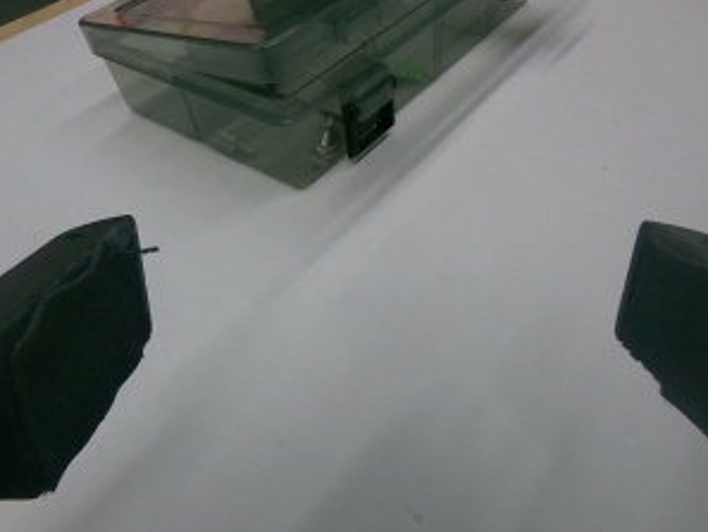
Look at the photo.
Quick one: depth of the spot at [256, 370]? About 0.152 meters
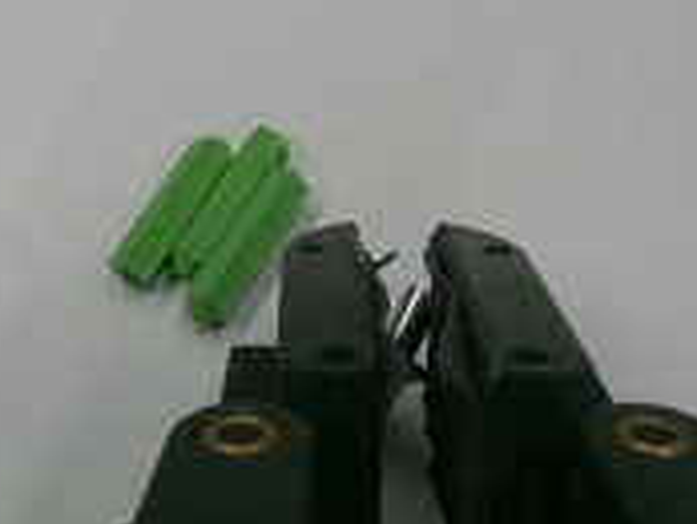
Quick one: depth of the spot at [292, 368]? About 0.080 meters
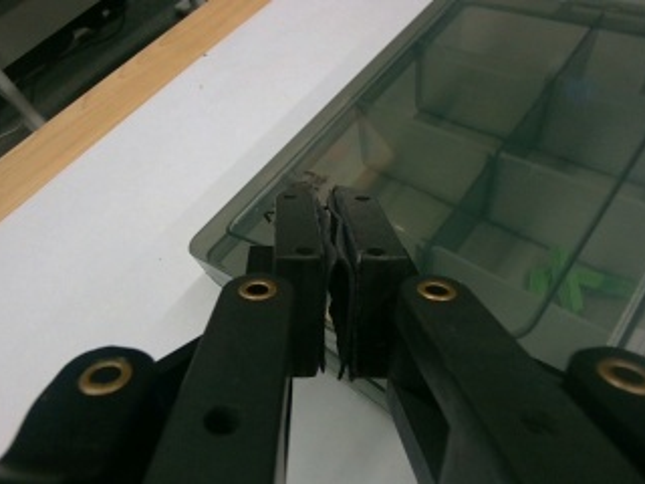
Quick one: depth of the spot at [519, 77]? About 0.196 meters
